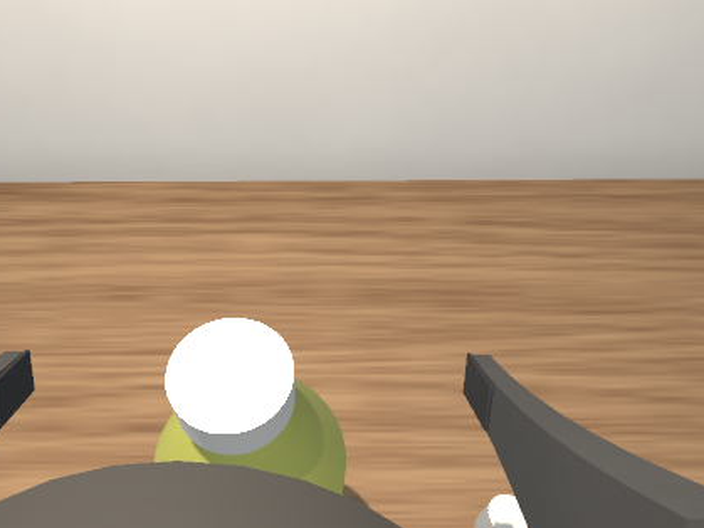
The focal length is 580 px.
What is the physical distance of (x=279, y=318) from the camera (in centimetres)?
36.4

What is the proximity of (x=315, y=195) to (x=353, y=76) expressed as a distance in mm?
94

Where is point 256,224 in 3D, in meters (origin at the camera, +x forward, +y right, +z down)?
(0.410, -0.068, -0.028)

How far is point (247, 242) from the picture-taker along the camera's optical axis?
40.0 centimetres

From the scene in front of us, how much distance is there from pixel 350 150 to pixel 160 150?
0.135 metres

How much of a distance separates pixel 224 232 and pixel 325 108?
0.358 ft

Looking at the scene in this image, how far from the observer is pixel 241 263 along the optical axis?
0.389 m

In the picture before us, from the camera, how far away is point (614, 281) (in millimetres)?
397

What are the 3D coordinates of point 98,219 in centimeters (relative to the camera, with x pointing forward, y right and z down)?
(40.5, -18.2, -3.2)

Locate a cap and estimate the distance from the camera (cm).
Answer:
[499, 522], 27.1 cm

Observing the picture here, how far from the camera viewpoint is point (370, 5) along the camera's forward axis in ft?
1.099

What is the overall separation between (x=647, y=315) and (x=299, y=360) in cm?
22.0

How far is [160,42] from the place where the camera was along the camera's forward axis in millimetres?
343

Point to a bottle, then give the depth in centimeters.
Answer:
(247, 407), 12.9 centimeters

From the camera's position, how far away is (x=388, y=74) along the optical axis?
37.1 centimetres

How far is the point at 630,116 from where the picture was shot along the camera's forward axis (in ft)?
1.346
